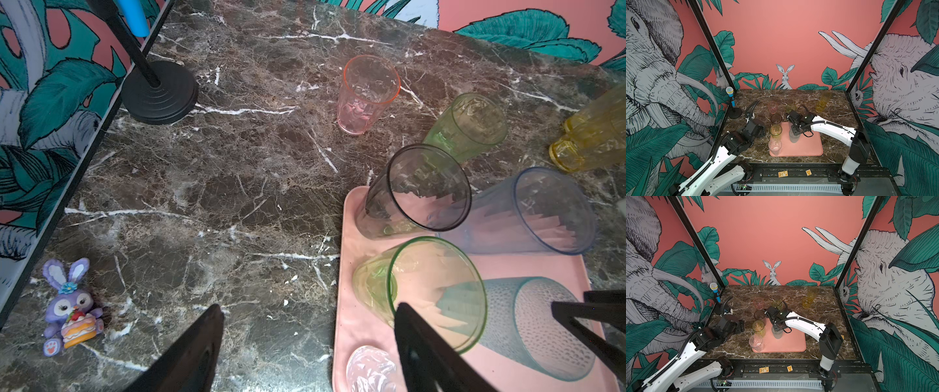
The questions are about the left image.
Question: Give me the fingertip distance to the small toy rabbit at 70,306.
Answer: 310 millimeters

